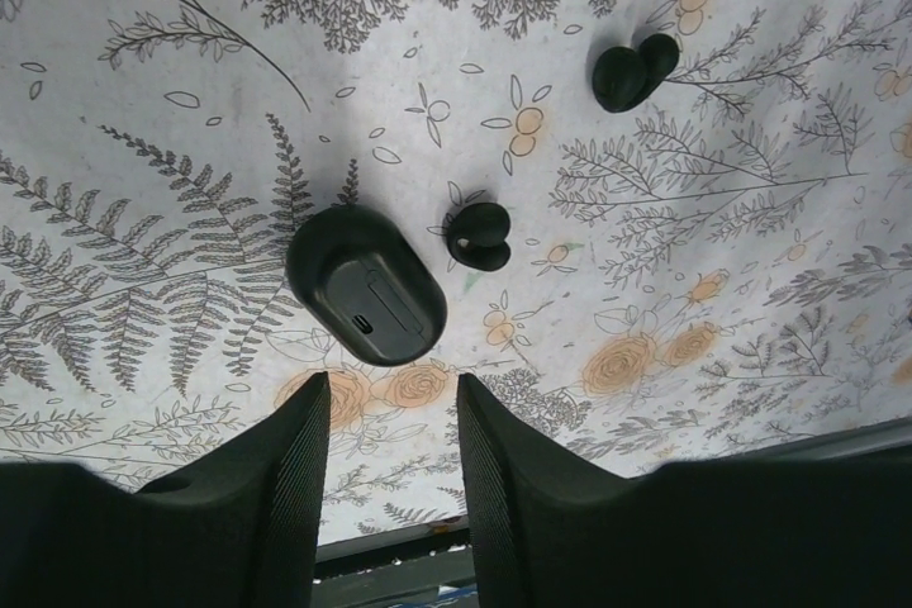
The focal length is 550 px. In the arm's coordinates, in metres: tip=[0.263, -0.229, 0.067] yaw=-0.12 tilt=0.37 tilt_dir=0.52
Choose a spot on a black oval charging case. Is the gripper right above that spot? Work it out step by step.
Black oval charging case: pixel (364, 284)
Spot straight below the gripper: (369, 310)
Offset right in the image ≈ -0.001 m
Offset up in the image ≈ 0.010 m
Image right, in the arm's axes = (cos(yaw), sin(yaw)) = (cos(-0.12), sin(-0.12)) = (0.993, -0.120)
Image up, in the arm's axes = (-sin(yaw), cos(yaw)) = (0.120, 0.993)
Move = offset right · image right + offset up · image up = -0.001 · (0.993, -0.120) + 0.010 · (0.120, 0.993) = (0.000, 0.010) m
New position = tip + move = (0.263, -0.229) + (0.000, 0.010) = (0.263, -0.219) m
Length of the move = √(0.000² + 0.010²) = 0.010 m
Lined up (within 0.02 m)? 0.010 < 0.02, so yes
